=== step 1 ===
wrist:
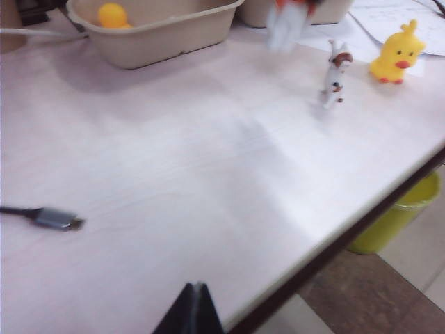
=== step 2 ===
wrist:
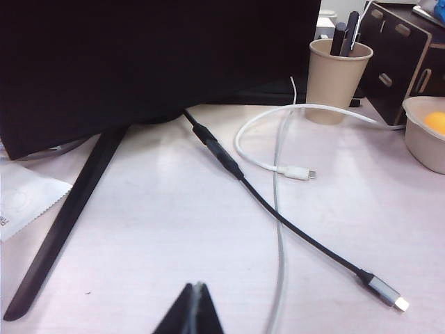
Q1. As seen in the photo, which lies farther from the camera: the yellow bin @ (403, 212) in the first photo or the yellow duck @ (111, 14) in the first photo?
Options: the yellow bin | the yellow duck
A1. the yellow bin

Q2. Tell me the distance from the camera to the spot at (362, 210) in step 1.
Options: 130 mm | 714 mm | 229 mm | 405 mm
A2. 229 mm

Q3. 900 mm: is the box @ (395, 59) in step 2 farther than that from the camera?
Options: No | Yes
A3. No

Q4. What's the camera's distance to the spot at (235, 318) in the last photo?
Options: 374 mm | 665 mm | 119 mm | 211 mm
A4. 211 mm

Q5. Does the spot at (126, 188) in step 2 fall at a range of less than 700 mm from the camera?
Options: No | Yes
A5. Yes

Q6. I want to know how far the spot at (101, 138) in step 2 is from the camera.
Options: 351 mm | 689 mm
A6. 351 mm

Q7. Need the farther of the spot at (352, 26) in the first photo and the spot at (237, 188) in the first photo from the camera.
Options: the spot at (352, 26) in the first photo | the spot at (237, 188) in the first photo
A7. the spot at (352, 26) in the first photo

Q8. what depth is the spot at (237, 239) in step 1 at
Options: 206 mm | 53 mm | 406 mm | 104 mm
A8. 206 mm

